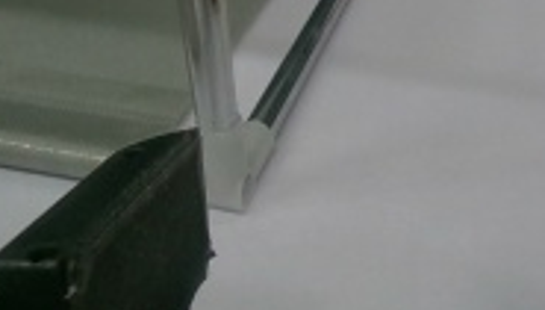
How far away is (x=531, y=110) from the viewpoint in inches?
7.95

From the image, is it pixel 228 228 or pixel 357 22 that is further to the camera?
pixel 357 22

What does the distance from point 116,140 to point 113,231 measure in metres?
0.127

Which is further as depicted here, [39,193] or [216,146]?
[39,193]

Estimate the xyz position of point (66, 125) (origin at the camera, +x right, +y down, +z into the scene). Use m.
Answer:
(-0.059, -0.009, 0.203)

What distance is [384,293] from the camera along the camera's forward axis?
0.498 ft

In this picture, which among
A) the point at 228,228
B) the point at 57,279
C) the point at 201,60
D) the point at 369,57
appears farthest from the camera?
the point at 369,57

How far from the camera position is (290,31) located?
0.807ft

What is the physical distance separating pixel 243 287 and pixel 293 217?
0.082 ft

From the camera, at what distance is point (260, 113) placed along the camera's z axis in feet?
0.663

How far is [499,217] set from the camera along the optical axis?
16.7 cm

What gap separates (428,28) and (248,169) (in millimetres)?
110

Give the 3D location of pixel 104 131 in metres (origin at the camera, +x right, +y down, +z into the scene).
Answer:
(-0.048, -0.007, 0.200)

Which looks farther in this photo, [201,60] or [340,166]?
[340,166]

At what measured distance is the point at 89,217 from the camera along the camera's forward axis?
0.244 feet

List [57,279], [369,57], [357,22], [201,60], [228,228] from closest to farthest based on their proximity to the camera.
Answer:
[57,279] → [201,60] → [228,228] → [369,57] → [357,22]

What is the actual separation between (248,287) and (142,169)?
0.079 metres

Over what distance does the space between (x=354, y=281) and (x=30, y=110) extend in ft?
0.384

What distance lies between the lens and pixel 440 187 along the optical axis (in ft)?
0.584

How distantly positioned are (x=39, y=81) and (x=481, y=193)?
0.146m

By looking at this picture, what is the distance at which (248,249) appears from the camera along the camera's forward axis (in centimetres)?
16.6

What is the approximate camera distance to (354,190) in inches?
7.05

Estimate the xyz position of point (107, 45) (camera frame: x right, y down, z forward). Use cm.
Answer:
(-5.7, -3.9, 24.1)
